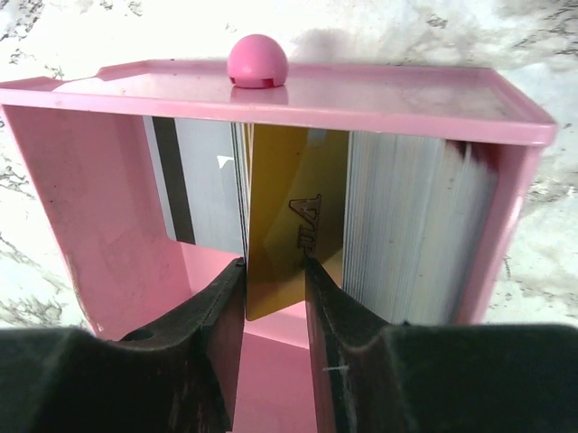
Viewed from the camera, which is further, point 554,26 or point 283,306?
point 283,306

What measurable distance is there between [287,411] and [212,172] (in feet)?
0.431

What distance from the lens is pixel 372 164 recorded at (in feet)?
0.301

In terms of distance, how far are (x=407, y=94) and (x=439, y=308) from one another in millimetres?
62

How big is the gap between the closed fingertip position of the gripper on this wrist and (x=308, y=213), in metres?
0.031

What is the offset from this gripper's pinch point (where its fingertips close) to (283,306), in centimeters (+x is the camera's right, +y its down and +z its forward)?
(0.2, 1.8, 0.2)

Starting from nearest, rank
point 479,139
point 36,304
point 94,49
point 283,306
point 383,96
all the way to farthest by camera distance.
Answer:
1. point 479,139
2. point 383,96
3. point 283,306
4. point 94,49
5. point 36,304

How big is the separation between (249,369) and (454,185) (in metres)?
0.173

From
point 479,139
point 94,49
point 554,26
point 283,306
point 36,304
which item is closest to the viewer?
point 479,139

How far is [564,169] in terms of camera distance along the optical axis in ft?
0.425

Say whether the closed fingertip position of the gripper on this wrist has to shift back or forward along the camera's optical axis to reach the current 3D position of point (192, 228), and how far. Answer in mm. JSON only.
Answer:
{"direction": "forward", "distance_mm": 38}

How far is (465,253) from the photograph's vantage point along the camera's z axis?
9.4cm

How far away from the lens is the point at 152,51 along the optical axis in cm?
16.2

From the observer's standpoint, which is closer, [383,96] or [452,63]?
[383,96]

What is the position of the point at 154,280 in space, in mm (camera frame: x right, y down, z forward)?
(-72, 33, 186)

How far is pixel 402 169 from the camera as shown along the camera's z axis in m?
0.090

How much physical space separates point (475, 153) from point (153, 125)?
0.136m

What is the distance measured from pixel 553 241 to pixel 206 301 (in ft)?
0.457

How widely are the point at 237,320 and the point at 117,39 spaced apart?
5.62 inches

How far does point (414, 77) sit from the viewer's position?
118 millimetres

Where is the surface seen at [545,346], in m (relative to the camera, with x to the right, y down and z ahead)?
(0.023, 0.012, 0.031)

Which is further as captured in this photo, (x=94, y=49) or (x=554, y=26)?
(x=94, y=49)

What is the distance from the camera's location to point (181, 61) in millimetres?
159

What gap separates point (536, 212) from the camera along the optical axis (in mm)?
140

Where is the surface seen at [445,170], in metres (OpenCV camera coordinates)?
(0.038, -0.012, 0.086)

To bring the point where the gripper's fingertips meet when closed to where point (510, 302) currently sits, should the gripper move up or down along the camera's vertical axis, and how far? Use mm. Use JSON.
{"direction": "down", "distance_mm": 20}

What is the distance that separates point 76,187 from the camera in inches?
5.26
